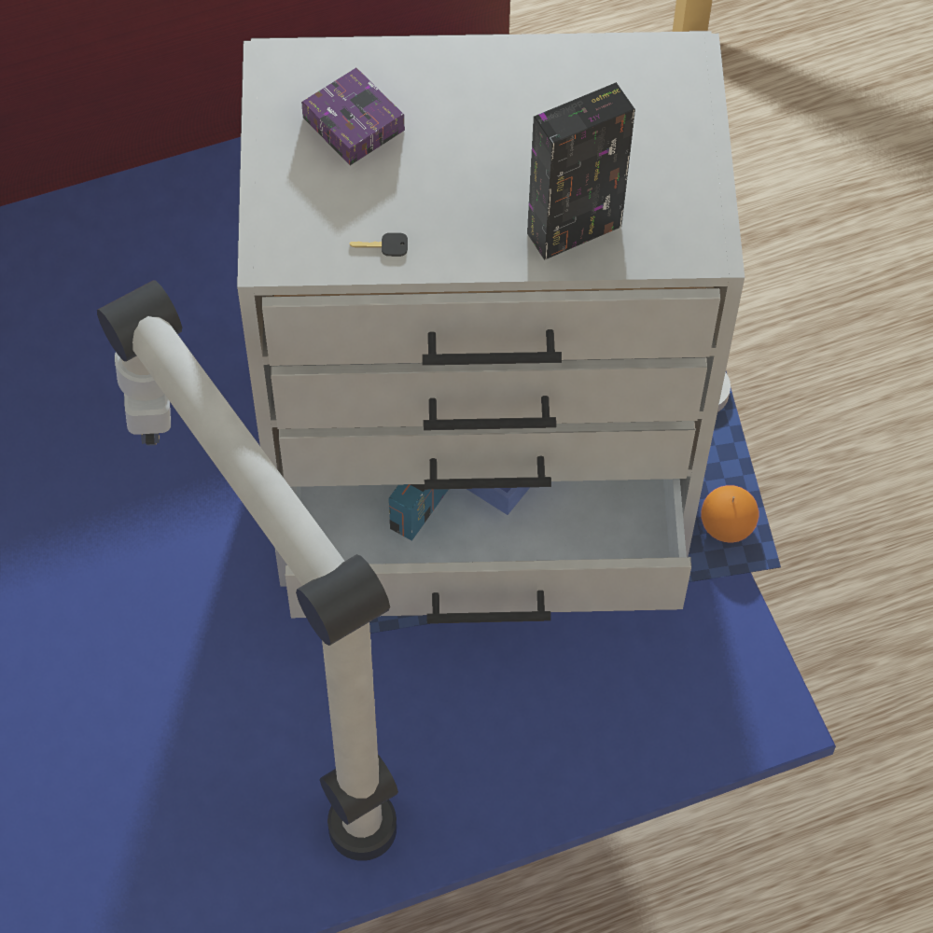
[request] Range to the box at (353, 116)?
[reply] About 2.22 m
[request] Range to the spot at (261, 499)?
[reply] About 2.09 m
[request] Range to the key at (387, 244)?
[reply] About 2.17 m
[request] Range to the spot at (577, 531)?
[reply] About 2.58 m
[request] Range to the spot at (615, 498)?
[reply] About 2.61 m
